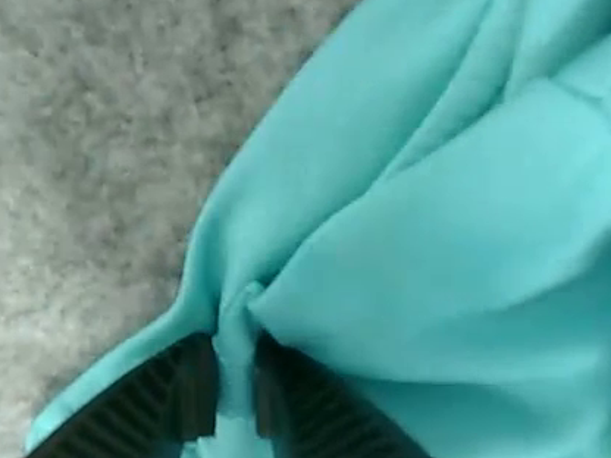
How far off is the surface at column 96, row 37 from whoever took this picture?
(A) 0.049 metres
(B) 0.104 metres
(B) 0.104 metres

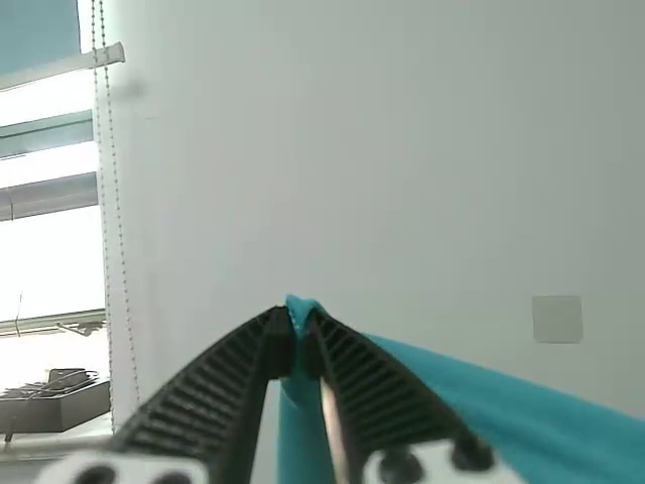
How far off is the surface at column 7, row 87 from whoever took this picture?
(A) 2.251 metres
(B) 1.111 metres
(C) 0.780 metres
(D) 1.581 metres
(C) 0.780 metres

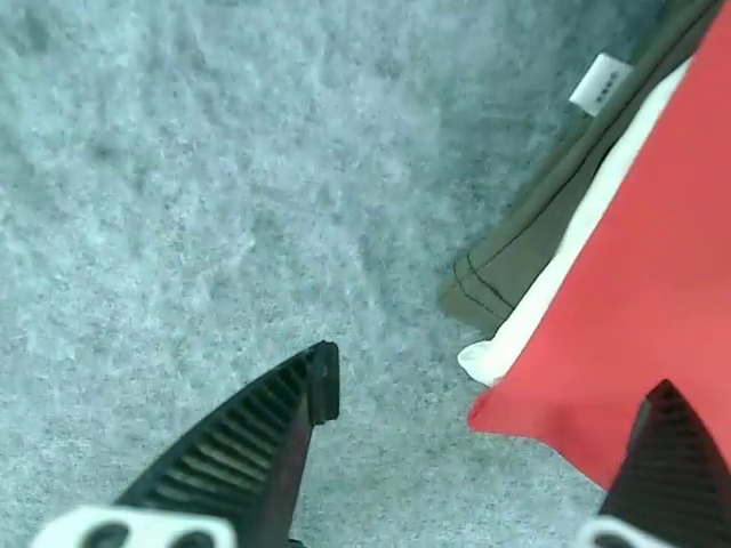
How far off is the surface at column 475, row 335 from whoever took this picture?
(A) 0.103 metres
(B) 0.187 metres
(B) 0.187 metres

